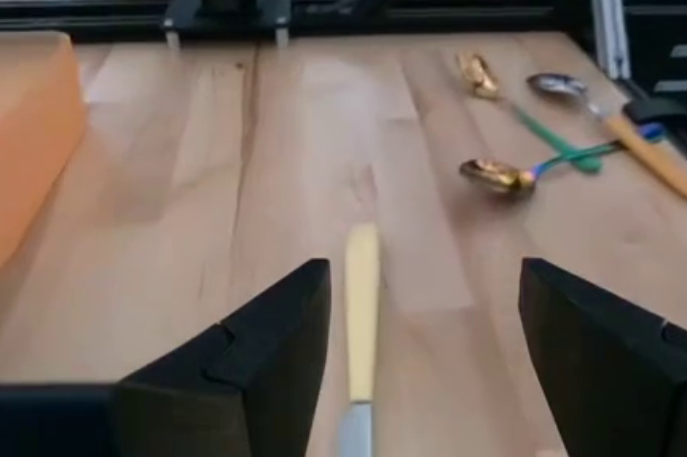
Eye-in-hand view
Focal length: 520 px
Estimate the gripper-frame move that brings the fingertips to the blade @ column 356, row 430. Use centimeters.
2.1 cm to the left, 11.7 cm down, 7.9 cm forward.
What about the knife @ column 361, row 328, within 40 cm of the jaw tips? Yes or no?
Yes.
